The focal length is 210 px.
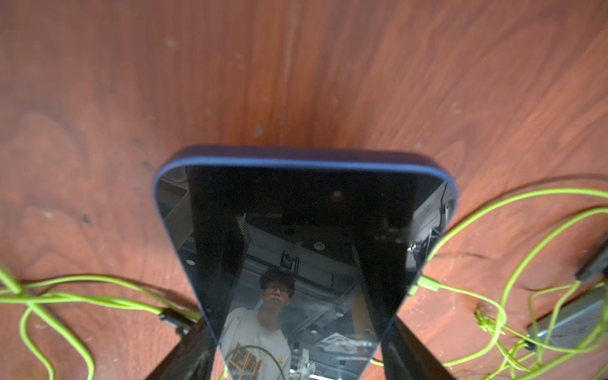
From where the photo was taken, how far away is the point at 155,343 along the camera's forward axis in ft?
0.41

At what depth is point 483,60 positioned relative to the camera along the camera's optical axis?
6.8 cm

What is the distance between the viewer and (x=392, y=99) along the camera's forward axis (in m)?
0.07

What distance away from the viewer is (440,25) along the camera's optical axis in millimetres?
62

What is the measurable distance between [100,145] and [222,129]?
3.8 cm

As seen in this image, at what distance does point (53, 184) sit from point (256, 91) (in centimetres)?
7.4

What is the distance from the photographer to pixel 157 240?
3.48 inches

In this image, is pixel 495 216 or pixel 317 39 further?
pixel 495 216

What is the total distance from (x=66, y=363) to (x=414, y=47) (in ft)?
0.74

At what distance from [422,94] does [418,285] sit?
4.18 inches

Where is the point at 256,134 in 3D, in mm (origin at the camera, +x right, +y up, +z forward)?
(-14, 19, 71)

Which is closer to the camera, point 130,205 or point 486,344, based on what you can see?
point 130,205

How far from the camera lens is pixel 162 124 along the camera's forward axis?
66mm

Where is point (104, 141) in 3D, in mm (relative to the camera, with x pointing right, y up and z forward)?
(-61, 16, 66)

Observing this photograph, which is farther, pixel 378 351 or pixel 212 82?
pixel 378 351

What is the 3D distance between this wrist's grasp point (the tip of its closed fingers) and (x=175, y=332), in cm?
8.0

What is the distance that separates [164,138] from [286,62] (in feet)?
0.15

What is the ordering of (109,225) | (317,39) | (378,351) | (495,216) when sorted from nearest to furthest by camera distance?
(317,39) → (109,225) → (495,216) → (378,351)

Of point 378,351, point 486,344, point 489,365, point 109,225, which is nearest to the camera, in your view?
point 109,225

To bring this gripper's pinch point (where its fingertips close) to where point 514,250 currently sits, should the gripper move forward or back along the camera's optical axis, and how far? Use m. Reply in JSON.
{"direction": "forward", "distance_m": 0.028}

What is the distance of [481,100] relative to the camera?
0.245ft

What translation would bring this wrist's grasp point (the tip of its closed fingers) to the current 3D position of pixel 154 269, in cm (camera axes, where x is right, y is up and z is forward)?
(-6.6, 1.9, 0.1)

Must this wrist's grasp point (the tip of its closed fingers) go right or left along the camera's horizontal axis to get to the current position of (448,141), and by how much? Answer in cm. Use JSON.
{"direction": "right", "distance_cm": 5.7}

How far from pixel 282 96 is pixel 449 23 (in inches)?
2.07

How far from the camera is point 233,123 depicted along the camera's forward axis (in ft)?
0.23

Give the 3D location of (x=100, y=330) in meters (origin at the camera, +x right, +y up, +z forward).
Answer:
(-0.106, -0.067, 0.113)

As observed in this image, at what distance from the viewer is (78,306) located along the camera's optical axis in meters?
0.10
